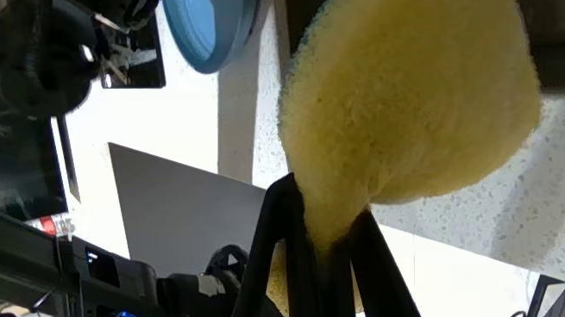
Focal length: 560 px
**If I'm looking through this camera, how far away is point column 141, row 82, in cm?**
Approx. 82.7 centimetres.

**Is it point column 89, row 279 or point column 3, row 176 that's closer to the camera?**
Point column 89, row 279.

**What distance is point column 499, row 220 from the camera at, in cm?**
Approx. 32.9 centimetres.

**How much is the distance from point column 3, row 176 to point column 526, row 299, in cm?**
Approx. 118.5 centimetres.

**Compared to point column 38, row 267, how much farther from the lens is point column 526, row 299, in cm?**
Approx. 60.6 centimetres.

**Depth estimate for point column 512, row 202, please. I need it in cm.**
Approx. 32.0 centimetres.

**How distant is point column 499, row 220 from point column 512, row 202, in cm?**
Approx. 1.5 centimetres.

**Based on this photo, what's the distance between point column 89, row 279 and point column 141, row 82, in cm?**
Approx. 38.9 centimetres.

